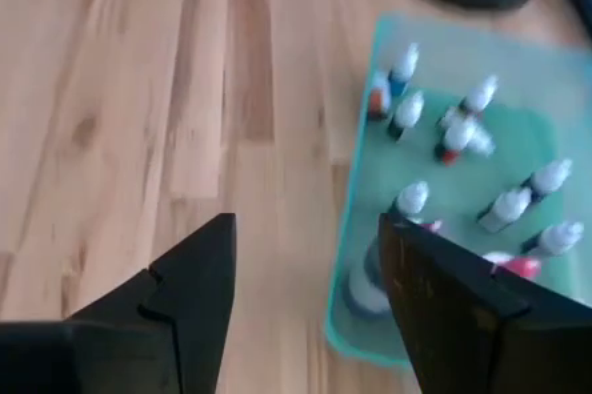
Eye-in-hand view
How far the fingers are from the tray at (584,89)? Roughly is fine. Use a full sentence. Answer: Distance from the claw tips to the tray at (584,89) is estimated at 32cm.
Is 60cm more than the distance from the fingertips to the bottles at (464,135)? (Y/N) Answer: Y.
